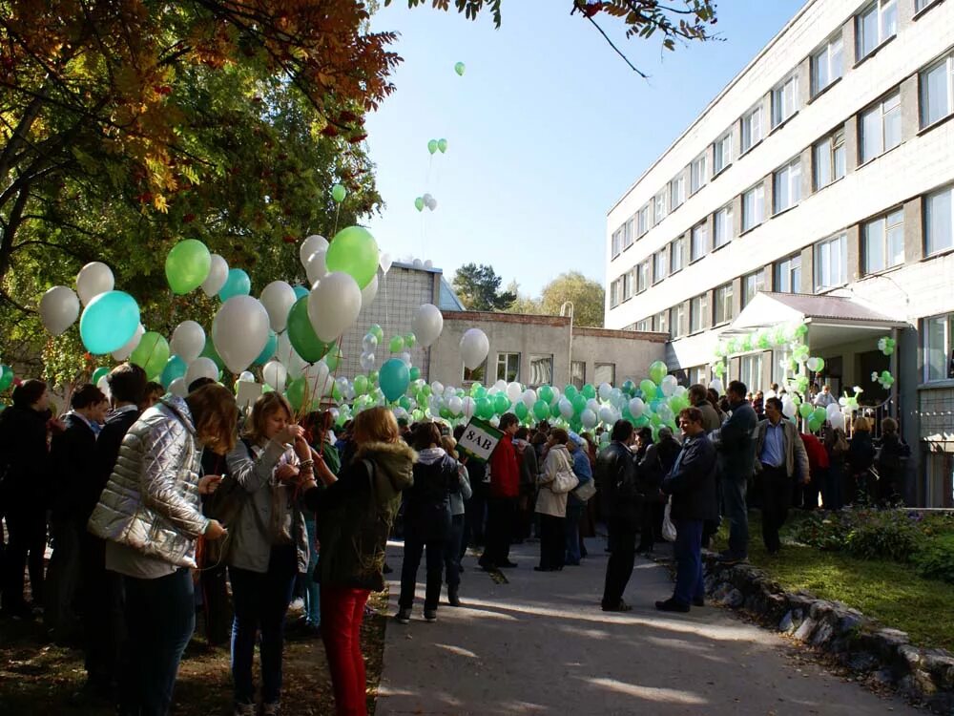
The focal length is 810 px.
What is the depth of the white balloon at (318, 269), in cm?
879.7
